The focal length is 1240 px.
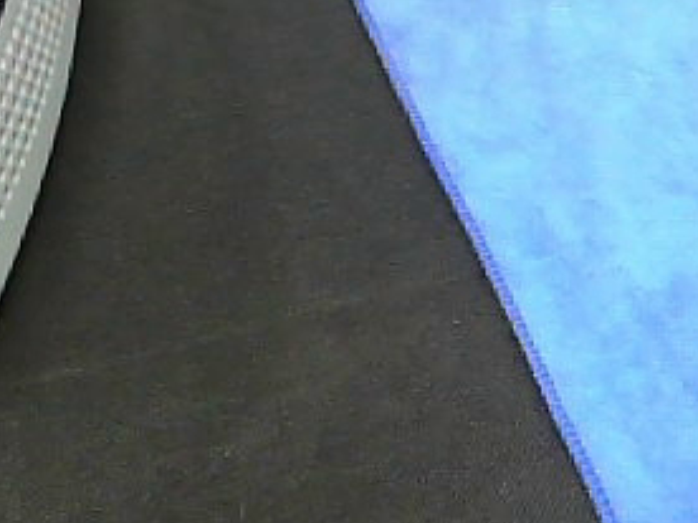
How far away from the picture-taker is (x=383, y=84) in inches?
22.38

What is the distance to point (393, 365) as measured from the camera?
0.457 m

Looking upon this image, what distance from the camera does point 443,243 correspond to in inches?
19.61

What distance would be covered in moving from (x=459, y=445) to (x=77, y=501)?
133mm

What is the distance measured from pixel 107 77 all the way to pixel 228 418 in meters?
0.210

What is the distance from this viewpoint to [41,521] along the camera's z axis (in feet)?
1.365

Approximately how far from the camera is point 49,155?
0.544m

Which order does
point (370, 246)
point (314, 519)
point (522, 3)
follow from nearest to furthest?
point (314, 519)
point (370, 246)
point (522, 3)

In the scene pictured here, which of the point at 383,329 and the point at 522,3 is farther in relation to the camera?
the point at 522,3

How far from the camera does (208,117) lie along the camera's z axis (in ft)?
1.830

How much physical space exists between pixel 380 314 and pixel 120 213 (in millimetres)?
123

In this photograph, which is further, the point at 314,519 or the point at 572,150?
the point at 572,150

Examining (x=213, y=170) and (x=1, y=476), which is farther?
(x=213, y=170)

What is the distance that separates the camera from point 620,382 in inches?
17.62

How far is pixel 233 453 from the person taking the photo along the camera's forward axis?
17.03 inches

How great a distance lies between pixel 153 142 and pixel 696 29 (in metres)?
0.252

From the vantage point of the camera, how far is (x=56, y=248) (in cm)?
50.5

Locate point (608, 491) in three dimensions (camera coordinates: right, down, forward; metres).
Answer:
(0.086, 0.077, 0.417)

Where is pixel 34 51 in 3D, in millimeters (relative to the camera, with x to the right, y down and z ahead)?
(-128, -85, 509)

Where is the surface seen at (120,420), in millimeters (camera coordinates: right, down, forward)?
(-83, 57, 445)

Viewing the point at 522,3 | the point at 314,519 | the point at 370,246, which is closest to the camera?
the point at 314,519

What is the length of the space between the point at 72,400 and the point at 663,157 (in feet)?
0.855

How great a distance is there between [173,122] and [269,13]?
3.39 inches
